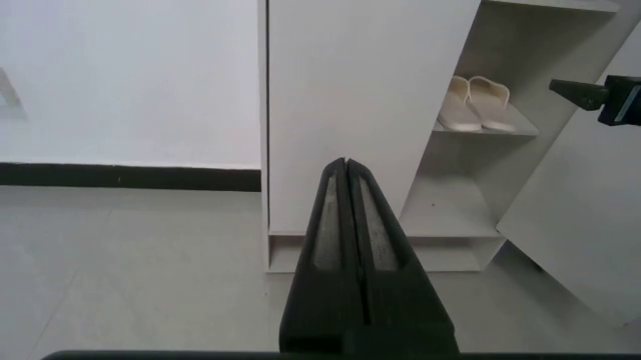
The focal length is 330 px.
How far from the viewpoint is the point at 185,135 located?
0.678 m

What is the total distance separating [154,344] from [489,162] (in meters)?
0.680

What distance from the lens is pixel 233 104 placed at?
64.2cm

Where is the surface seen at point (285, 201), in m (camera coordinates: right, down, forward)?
(-0.049, 0.028, 0.494)

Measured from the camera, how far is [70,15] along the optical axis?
53.1 centimetres

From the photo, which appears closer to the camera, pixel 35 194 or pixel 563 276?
pixel 563 276

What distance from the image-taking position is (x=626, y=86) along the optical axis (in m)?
0.266

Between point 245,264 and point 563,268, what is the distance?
1.772 feet

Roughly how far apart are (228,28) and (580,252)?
2.149 feet

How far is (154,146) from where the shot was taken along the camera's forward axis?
69.0cm

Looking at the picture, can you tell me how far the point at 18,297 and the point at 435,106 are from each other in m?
0.736

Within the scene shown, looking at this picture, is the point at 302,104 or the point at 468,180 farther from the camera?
the point at 468,180

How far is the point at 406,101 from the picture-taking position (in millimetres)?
404

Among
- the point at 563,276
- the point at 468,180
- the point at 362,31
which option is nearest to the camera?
the point at 362,31

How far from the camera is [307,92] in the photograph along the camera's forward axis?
38.4cm

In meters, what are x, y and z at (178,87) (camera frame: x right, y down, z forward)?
(-0.264, -0.181, 0.616)

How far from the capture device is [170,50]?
22.60 inches

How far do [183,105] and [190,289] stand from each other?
13.79 inches

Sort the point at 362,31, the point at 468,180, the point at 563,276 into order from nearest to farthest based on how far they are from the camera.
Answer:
1. the point at 362,31
2. the point at 563,276
3. the point at 468,180

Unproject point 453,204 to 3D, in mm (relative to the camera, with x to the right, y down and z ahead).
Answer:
(266, 43, 644)

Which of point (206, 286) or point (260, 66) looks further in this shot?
point (206, 286)

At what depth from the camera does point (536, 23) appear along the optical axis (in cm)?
53.3

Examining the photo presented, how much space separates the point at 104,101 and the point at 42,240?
29.9 centimetres
